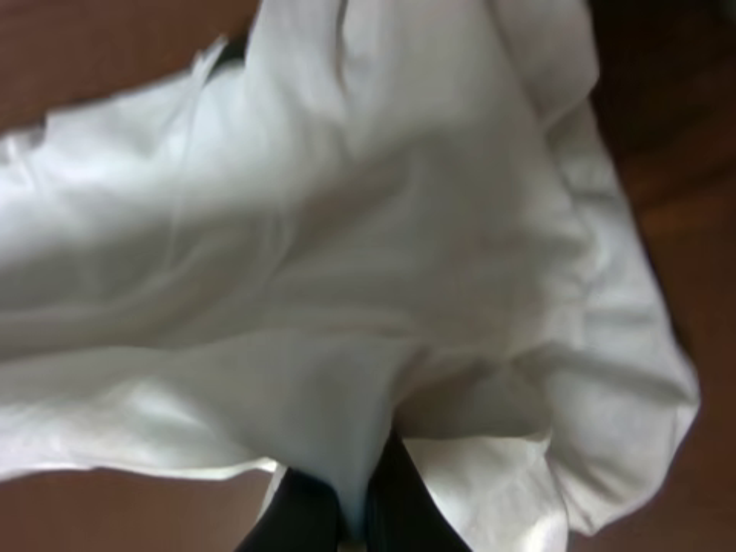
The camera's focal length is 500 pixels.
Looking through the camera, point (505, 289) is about 21.5 centimetres away.
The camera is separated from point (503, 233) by 21.4 centimetres.
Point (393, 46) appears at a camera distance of 21.3 centimetres.
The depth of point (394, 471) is 7.1 centimetres.
